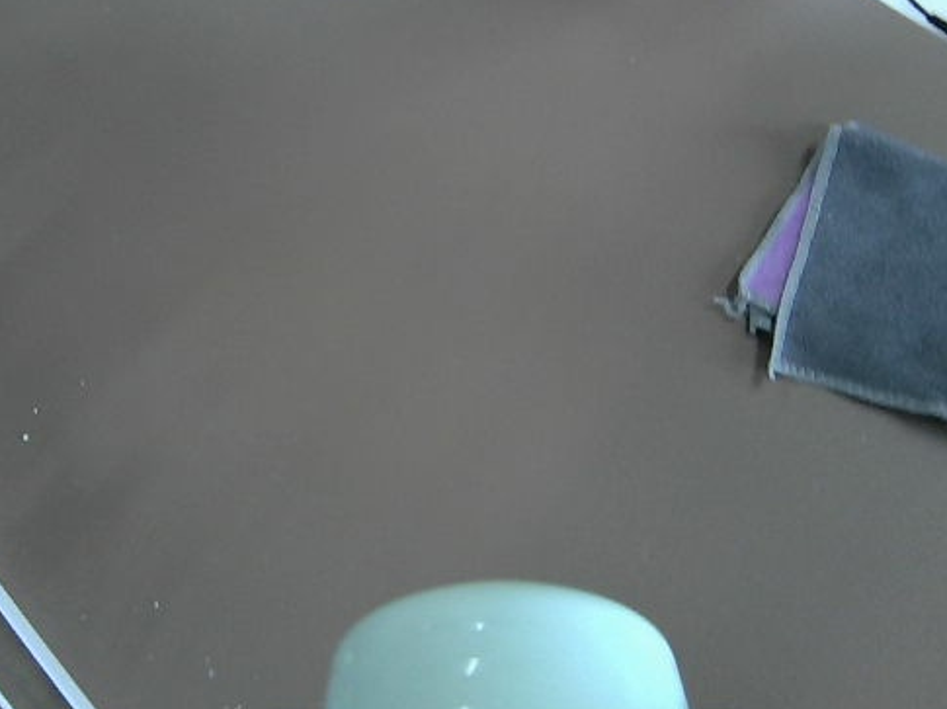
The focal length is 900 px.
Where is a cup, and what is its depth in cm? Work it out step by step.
Location: (493, 653)
Edge pixels: (336, 654), (670, 654)
Apparent size = 670 - 336 = 334 px
True size ≈ 5.4 cm
Depth = focal length · true size / apparent size = 900 · 5.4 / 334 = 14.6 cm
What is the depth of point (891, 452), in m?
0.41
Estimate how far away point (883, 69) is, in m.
0.48
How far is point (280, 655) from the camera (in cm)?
42.7
